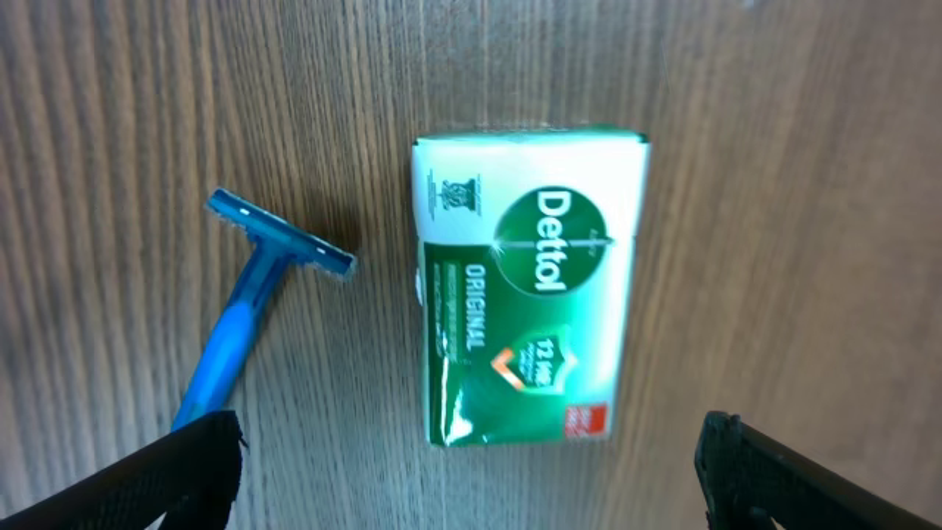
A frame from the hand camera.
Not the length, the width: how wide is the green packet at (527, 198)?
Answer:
About 55mm, judging by the image.
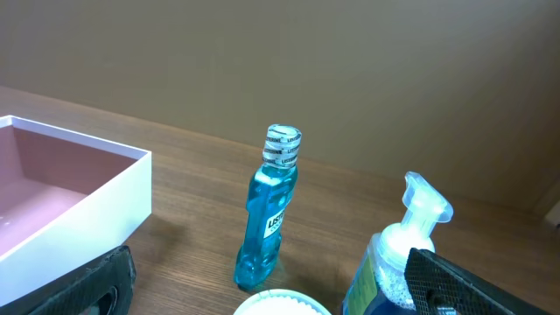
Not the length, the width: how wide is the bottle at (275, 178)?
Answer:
About 38mm, judging by the image.
